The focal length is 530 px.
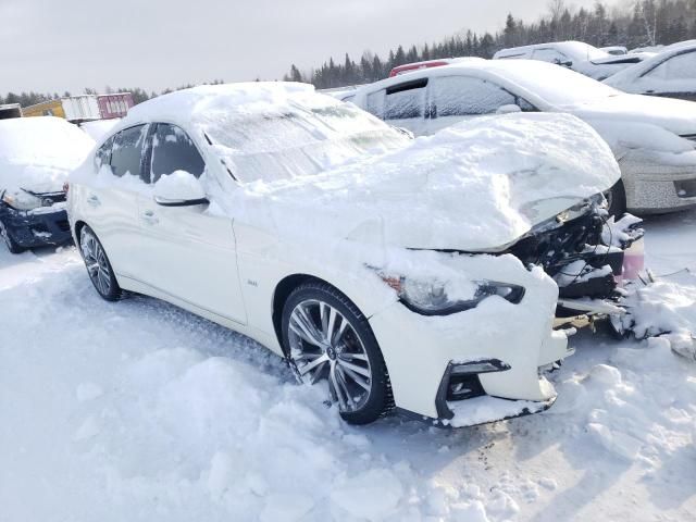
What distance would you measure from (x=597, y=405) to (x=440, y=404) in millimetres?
884

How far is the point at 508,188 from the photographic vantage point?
2551 mm

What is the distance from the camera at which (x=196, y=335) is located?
12.3 feet

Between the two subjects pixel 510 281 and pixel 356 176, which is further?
pixel 356 176

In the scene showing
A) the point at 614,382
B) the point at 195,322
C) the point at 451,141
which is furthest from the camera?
the point at 195,322

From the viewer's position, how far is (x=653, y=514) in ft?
6.45

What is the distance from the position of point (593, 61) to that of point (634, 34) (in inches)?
2083

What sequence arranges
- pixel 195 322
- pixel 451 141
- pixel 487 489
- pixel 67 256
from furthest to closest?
pixel 67 256
pixel 195 322
pixel 451 141
pixel 487 489

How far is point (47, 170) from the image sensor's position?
6715mm

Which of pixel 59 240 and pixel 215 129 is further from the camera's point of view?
pixel 59 240

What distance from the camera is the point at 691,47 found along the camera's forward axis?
7.69 m

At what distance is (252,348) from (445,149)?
175 cm

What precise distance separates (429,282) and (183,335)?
7.37 ft

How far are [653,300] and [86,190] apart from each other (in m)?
4.41

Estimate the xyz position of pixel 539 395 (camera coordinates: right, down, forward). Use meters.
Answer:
(0.81, 0.57, 2.23)

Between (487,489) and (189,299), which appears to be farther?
(189,299)

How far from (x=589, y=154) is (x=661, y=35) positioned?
5566 cm

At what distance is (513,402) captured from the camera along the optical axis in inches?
87.6

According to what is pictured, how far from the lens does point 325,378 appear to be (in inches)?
110

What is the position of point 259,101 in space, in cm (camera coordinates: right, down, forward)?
(-66, -118, 392)

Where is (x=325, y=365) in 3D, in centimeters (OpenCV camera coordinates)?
(-12, 54, 273)

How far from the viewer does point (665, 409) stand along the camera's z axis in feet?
8.13

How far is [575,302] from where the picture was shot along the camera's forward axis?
8.60ft
